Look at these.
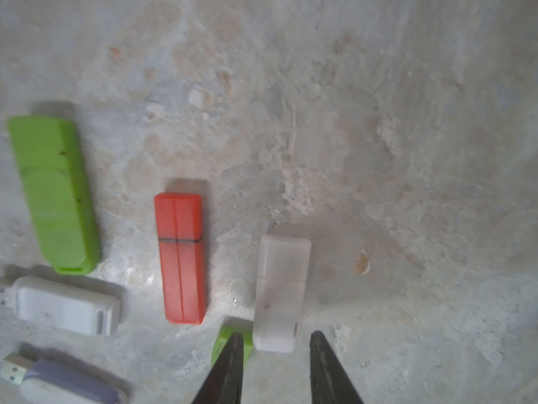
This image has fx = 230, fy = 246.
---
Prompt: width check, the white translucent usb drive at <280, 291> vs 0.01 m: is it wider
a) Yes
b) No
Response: a

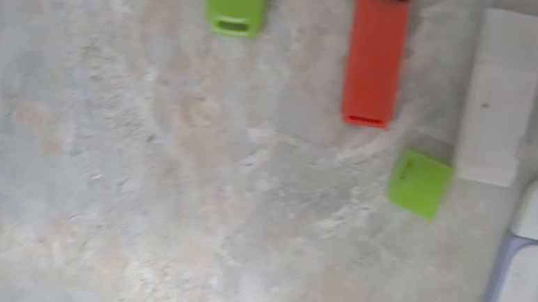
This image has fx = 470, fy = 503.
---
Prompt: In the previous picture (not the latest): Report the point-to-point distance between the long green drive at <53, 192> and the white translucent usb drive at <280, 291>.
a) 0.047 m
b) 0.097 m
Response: b

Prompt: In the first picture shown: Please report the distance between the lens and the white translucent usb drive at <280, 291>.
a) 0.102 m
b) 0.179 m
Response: a

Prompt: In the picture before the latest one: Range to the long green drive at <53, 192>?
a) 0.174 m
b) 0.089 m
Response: b

